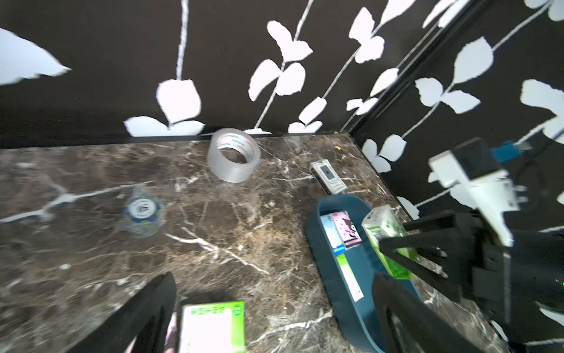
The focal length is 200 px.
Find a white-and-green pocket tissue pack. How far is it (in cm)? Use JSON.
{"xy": [384, 226], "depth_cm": 23.8}
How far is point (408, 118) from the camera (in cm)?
66.8
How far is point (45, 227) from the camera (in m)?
0.236
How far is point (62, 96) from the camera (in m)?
0.279
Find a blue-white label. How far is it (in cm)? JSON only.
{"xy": [142, 210], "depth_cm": 24.8}
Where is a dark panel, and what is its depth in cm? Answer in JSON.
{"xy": [328, 175], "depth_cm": 51.8}
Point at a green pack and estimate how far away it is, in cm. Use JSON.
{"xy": [213, 327], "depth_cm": 23.5}
